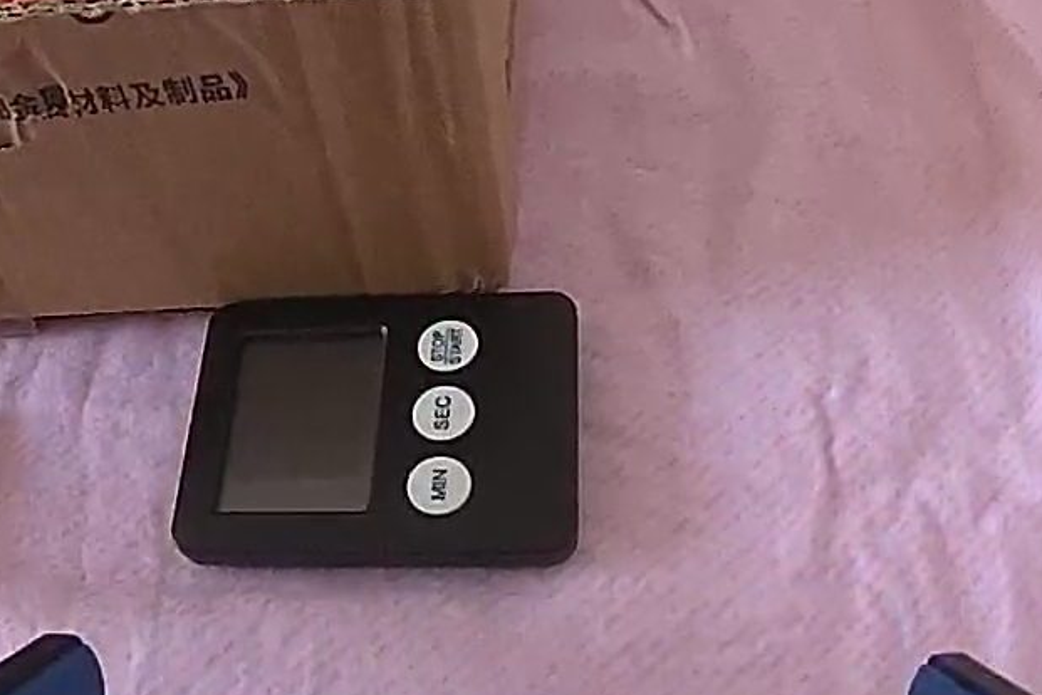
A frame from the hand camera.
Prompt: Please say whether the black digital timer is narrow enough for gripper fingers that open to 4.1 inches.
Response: Yes.

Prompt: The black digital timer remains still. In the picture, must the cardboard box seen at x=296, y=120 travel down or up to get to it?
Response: down

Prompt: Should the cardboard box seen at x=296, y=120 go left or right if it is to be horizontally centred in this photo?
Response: right

